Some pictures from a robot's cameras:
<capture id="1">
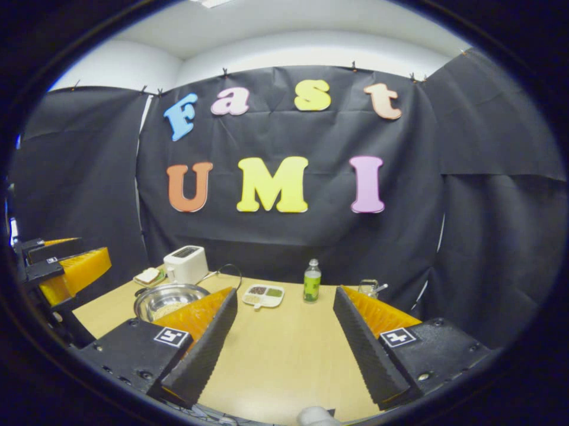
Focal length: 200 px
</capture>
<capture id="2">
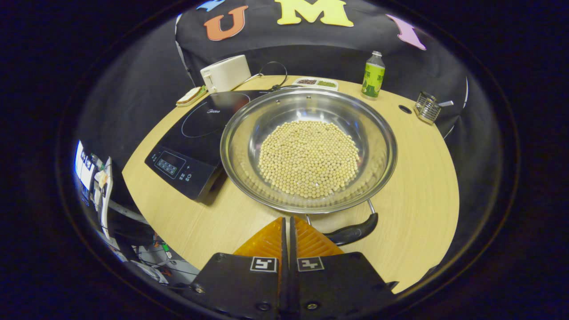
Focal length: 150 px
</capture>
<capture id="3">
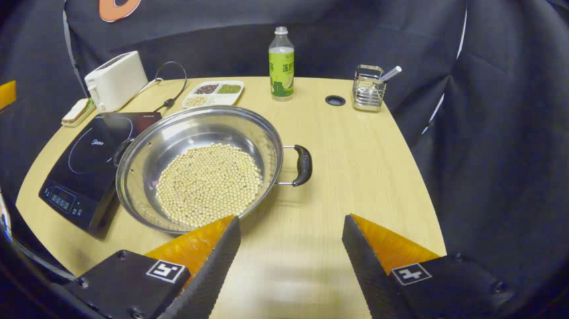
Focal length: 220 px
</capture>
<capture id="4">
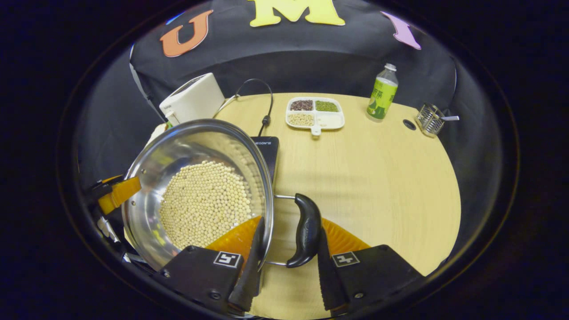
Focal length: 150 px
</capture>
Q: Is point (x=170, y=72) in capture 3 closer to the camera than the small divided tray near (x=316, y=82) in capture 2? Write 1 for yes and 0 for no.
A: 0
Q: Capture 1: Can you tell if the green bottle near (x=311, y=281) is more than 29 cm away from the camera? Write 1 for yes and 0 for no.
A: 1
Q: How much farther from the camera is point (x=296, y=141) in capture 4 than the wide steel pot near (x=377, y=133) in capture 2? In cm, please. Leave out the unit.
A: 12.7
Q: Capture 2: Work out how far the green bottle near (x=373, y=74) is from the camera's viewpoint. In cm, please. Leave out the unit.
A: 29.5
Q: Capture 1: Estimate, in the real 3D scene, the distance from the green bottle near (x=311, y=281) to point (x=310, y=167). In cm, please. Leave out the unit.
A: 59.7
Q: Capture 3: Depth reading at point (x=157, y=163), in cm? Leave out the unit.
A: 34.7
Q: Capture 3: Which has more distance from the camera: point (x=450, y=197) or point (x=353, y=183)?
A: point (x=450, y=197)
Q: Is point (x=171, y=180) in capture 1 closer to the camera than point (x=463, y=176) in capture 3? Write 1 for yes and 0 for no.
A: 0
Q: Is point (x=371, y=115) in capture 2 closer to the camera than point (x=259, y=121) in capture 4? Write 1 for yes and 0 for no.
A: 1
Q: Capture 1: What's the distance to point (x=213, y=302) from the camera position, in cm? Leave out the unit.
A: 10.4
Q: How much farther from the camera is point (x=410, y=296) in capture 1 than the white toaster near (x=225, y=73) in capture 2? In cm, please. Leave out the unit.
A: 43.3
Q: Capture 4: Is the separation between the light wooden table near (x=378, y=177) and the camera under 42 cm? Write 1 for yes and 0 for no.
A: 1
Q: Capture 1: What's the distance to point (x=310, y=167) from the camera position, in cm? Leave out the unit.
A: 90.3
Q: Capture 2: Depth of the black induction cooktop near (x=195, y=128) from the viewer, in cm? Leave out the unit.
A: 27.6
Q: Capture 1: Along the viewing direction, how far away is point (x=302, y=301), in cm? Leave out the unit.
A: 66.5
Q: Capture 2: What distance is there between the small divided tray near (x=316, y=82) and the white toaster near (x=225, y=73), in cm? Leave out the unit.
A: 35.2
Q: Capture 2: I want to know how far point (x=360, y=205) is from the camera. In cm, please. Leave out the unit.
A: 19.8
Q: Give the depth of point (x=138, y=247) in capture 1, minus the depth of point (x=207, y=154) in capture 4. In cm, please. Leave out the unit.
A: 59.5
